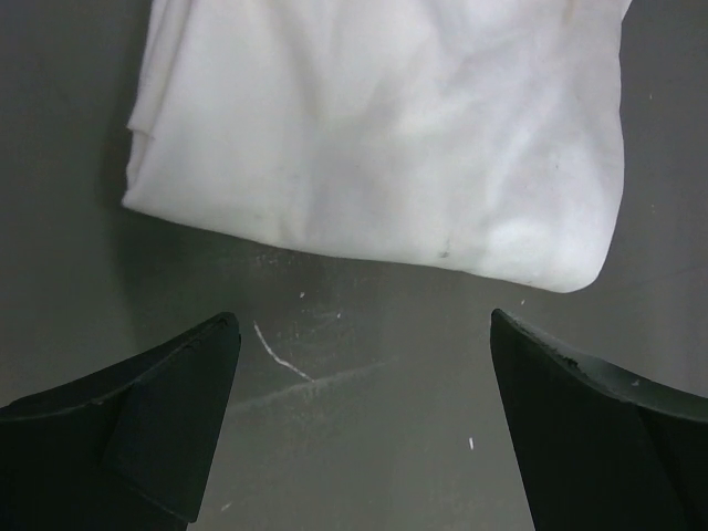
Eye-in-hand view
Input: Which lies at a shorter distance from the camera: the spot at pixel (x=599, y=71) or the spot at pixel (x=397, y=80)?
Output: spot at pixel (x=397, y=80)
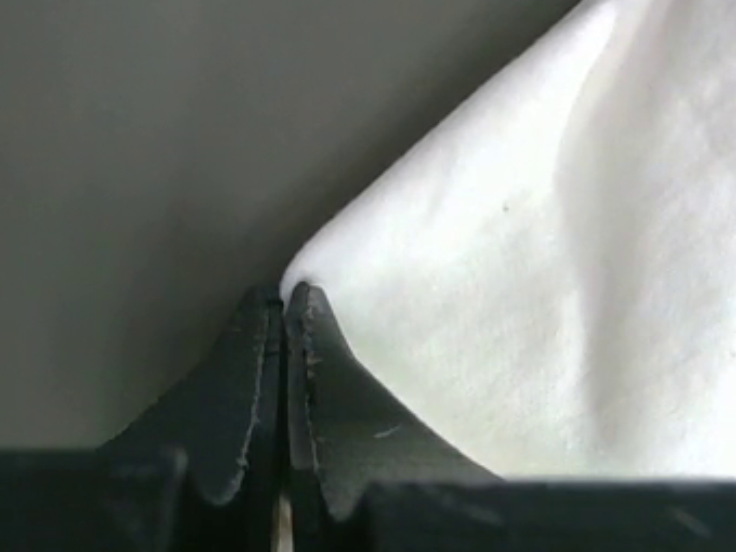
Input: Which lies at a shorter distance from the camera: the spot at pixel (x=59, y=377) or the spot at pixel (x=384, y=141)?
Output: spot at pixel (x=59, y=377)
